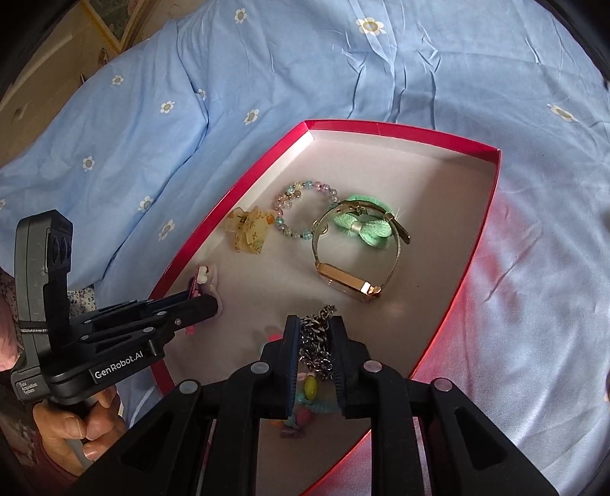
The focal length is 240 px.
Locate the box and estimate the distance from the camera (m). (381,126), 0.18 m
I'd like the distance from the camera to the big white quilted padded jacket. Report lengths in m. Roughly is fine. Not in this picture.
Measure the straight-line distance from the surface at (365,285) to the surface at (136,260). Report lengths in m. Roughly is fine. 0.45
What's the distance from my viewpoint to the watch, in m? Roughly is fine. 0.12
